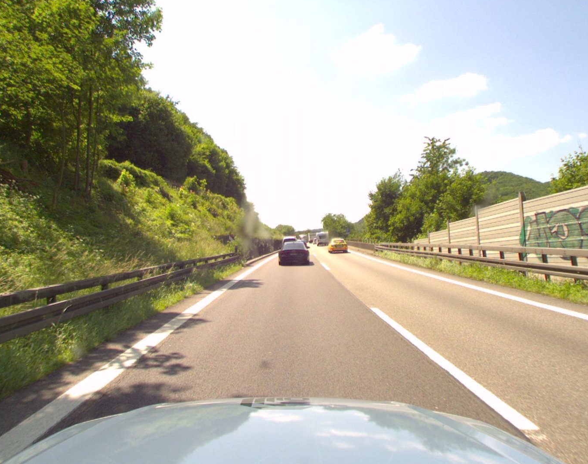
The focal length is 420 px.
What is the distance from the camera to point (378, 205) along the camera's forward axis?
163 feet

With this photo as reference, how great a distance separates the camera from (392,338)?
6.66 metres

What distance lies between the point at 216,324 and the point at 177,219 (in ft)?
56.6

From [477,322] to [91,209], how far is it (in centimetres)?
1643

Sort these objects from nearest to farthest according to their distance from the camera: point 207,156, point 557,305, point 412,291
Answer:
point 557,305, point 412,291, point 207,156

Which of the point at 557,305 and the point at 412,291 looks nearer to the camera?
the point at 557,305

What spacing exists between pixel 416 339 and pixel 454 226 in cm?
1853

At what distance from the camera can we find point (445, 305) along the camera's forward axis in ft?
31.7

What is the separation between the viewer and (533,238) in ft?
51.9

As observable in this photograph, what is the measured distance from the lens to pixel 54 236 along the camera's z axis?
1380 centimetres

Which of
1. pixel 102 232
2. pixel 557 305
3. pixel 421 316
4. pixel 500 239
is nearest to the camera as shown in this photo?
pixel 421 316

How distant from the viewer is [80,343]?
18.6 ft

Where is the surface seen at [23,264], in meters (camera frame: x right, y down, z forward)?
(-7.17, 0.83, 10.70)

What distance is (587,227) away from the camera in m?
13.0

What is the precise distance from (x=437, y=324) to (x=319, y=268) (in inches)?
560

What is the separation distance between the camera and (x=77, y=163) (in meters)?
19.9

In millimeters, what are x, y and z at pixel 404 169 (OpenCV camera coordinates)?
(19442, -11003, 76246)

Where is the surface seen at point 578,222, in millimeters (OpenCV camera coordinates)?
(8630, -261, 13409)

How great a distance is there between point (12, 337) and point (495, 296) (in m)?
10.4

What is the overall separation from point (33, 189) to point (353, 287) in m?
13.8

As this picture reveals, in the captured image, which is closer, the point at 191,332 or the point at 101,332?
the point at 101,332

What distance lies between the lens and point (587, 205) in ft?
42.5

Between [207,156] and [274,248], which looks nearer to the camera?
[274,248]
